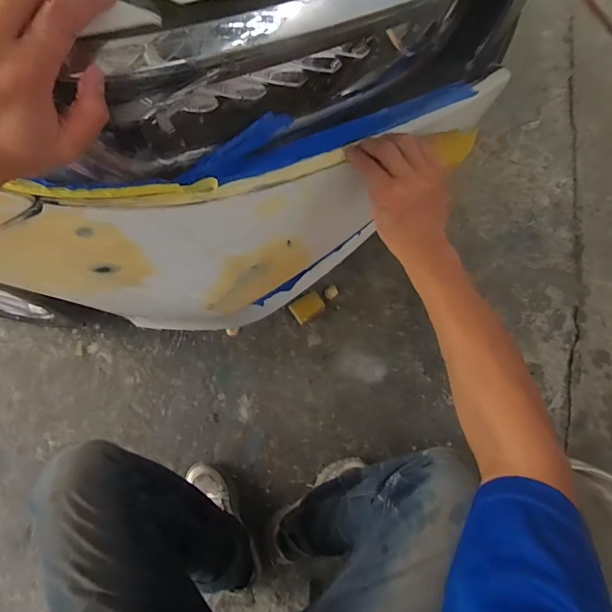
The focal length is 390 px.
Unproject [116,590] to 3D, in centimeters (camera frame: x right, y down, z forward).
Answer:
(-23.3, 35.1, 48.3)

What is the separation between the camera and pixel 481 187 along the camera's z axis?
43.31 inches

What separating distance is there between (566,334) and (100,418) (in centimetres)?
116.6

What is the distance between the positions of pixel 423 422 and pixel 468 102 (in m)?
0.69

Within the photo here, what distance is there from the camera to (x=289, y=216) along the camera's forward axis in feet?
1.47

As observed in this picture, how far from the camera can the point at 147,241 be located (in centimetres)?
40.4

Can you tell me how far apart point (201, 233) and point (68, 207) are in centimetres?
12.0

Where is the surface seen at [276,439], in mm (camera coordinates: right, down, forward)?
(-69, 309, 909)

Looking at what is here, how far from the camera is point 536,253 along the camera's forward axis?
107.2 centimetres

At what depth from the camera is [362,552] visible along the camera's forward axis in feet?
1.81

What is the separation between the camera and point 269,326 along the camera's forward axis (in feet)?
3.19

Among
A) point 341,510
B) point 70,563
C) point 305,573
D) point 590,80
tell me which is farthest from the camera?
point 590,80

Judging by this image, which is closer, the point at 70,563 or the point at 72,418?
the point at 70,563

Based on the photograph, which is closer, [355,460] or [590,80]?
[355,460]

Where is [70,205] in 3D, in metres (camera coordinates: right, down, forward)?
(-0.205, -0.087, 0.342)

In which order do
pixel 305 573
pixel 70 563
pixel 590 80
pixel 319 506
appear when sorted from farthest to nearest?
pixel 590 80, pixel 305 573, pixel 319 506, pixel 70 563

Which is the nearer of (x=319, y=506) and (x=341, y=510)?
(x=341, y=510)

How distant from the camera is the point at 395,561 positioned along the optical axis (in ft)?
1.66

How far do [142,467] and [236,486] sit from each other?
356mm

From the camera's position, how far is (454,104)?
48.7 centimetres

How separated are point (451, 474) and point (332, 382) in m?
0.46

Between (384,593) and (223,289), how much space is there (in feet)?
1.42

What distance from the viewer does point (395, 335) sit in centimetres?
98.8
